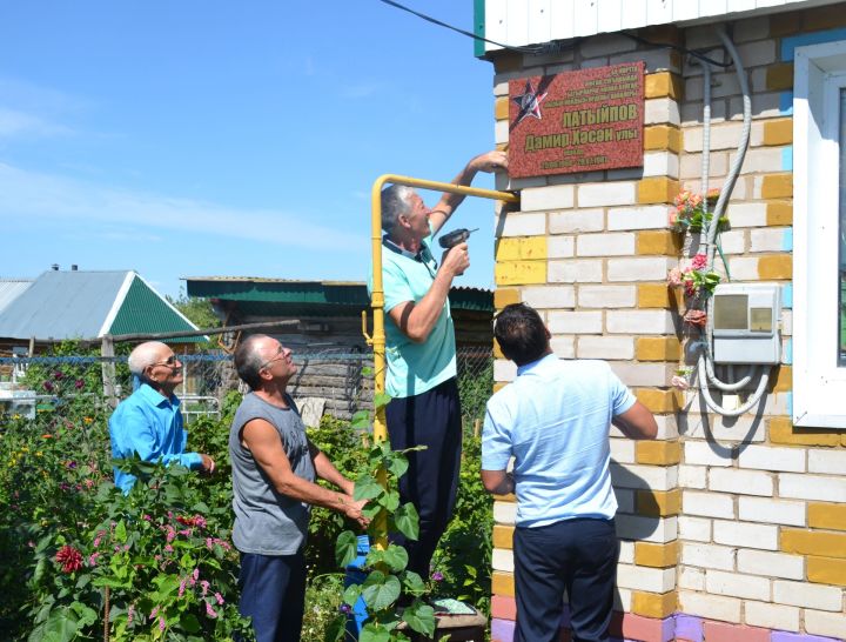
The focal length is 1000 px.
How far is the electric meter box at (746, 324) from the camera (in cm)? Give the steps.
Edges: (746, 283), (746, 365)
Actual size ~ 33.3 cm
Size in the image = 365 - 283 = 82 px
Depth = focal length * actual size / size in the image = 1000 * 33.3 / 82 = 406.1 cm
